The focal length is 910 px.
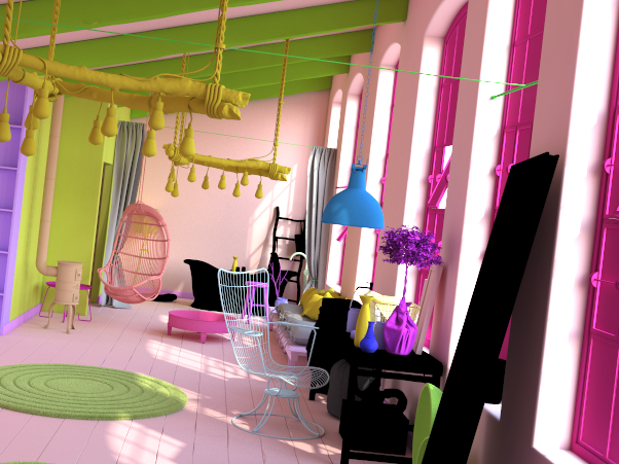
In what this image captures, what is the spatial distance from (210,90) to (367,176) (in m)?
5.71

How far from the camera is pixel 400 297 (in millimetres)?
8671

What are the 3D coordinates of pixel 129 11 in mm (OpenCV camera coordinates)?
(-1451, -1772, 7207)

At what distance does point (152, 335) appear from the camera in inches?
443

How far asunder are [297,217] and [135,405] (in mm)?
8640

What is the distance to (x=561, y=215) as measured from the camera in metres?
4.84

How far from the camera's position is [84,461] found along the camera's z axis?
590 cm

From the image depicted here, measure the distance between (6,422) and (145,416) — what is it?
3.63ft

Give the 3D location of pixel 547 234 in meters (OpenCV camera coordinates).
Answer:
(1.26, 0.01, 4.96)

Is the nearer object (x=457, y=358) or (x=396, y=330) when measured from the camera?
(x=457, y=358)

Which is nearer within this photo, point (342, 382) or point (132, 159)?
point (342, 382)

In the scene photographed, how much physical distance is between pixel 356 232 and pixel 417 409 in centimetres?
504

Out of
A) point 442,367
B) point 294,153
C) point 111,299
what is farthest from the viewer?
point 294,153

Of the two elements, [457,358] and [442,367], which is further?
[442,367]

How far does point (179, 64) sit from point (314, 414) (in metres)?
5.13

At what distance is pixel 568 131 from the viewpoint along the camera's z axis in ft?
15.9

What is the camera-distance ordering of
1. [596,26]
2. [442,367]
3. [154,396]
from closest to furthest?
[596,26], [442,367], [154,396]

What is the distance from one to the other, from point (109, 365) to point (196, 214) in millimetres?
6681

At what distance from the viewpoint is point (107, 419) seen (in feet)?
22.9

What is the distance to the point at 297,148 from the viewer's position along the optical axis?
15.7 meters

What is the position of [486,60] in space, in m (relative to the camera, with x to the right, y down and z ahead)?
(1.26, -1.22, 6.58)

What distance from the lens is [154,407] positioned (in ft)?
24.1

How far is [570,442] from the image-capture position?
4890 millimetres
